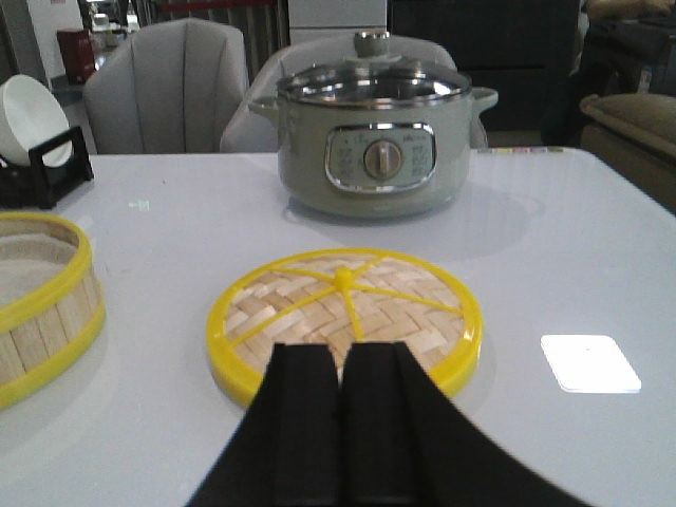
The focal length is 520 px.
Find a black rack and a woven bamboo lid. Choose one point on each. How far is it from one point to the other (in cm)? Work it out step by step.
Black rack: pixel (38, 185), depth ≈ 66.7 cm
Woven bamboo lid: pixel (336, 298), depth ≈ 40.8 cm
Difference in the image plane ≈ 39.5 cm
Depth difference = 66.7 - 40.8 = 25.9 cm
Total distance = sqrt(difference in the image plane^2 + depth difference^2) = sqrt(39.5^2 + 25.9^2) = 47.2 cm
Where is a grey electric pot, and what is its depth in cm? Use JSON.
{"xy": [374, 124], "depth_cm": 55.1}
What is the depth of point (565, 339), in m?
0.418
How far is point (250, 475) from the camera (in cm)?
7.5
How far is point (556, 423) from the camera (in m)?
0.340
